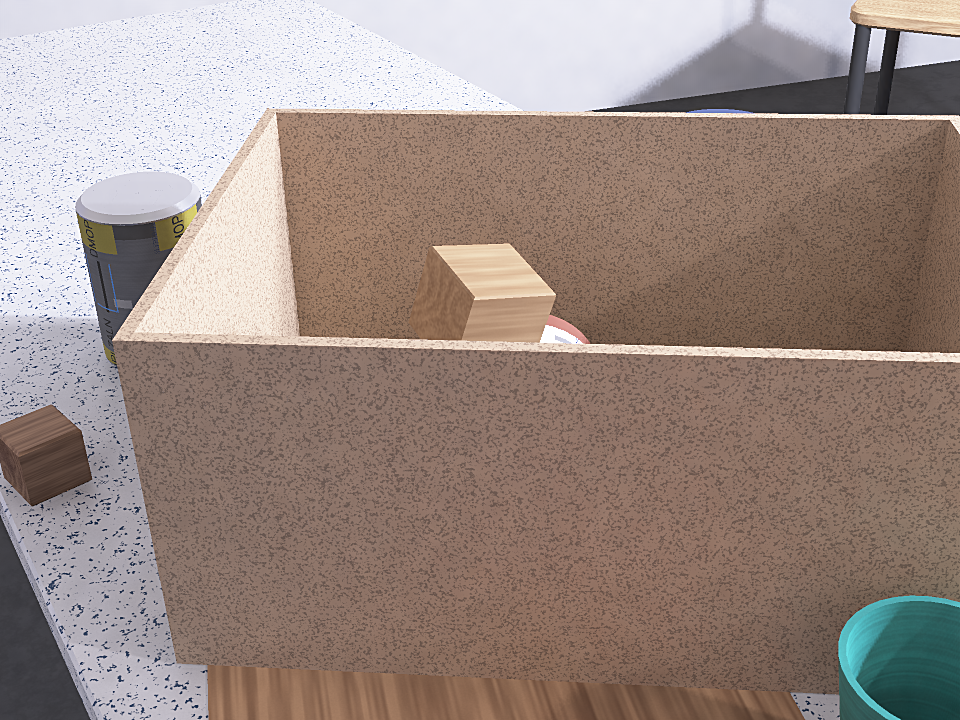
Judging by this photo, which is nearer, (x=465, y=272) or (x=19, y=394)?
(x=465, y=272)

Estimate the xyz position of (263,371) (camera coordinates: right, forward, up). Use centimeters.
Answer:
(-8.3, 47.0, -0.4)

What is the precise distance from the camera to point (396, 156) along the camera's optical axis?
69.1 cm

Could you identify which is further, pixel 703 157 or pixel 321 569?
pixel 703 157

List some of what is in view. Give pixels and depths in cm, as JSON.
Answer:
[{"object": "block", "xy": [480, 296], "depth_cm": 55.9}]

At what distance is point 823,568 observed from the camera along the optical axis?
0.50m

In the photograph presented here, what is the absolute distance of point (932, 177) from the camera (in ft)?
2.21

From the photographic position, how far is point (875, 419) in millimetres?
459

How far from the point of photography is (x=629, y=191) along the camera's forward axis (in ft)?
2.27

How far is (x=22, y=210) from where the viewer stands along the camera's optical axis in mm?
994

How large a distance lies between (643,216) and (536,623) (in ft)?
0.88

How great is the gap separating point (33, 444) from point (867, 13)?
1876mm

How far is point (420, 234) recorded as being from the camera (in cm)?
71.5

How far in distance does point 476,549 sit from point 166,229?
1.059 feet

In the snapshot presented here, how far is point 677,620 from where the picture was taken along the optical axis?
20.40 inches

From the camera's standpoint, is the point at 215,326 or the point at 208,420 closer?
the point at 208,420

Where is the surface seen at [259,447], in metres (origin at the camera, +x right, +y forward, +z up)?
(-0.088, 0.489, -0.035)

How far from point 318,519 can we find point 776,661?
8.09 inches
